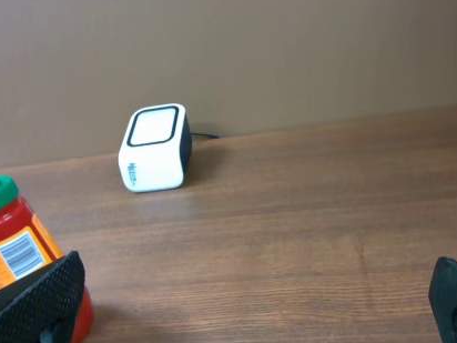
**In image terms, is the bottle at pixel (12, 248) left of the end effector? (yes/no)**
yes

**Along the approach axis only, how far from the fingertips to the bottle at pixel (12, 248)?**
About 0.127 m, forward only.

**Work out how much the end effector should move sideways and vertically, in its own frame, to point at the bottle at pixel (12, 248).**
Shift 0.175 m to the left and 0.103 m down.

